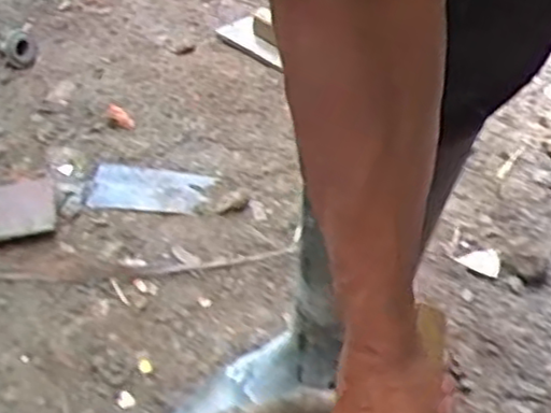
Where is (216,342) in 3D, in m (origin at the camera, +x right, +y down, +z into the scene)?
(-0.067, 0.156, 0.843)

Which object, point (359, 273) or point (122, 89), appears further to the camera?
point (122, 89)

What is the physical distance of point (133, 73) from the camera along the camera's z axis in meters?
1.247

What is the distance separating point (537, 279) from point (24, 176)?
701 mm

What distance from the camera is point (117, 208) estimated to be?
0.990m

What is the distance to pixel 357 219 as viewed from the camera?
415mm

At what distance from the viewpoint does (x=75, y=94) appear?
1.202m

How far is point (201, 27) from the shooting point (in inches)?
54.52

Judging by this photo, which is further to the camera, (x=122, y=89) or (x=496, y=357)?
(x=122, y=89)

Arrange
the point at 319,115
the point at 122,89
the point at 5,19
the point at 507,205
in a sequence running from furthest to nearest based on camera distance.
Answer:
the point at 5,19
the point at 122,89
the point at 507,205
the point at 319,115

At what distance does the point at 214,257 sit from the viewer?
929 millimetres

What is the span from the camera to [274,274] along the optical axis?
91.8 cm

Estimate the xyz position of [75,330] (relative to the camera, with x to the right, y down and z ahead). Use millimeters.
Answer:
(-222, 138, 813)

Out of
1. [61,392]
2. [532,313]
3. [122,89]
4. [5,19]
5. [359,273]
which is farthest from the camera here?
[5,19]

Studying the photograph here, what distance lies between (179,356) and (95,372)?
9.2 cm

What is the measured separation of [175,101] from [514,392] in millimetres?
671

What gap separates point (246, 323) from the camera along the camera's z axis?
0.866 metres

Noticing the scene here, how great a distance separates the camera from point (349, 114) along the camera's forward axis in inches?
14.96

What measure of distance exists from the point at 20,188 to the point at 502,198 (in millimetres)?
665

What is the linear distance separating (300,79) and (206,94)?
854 mm

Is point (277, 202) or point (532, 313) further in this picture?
point (277, 202)

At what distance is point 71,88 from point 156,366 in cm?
58.5

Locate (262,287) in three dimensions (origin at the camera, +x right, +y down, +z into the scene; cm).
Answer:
(-1.7, 10.0, 90.5)
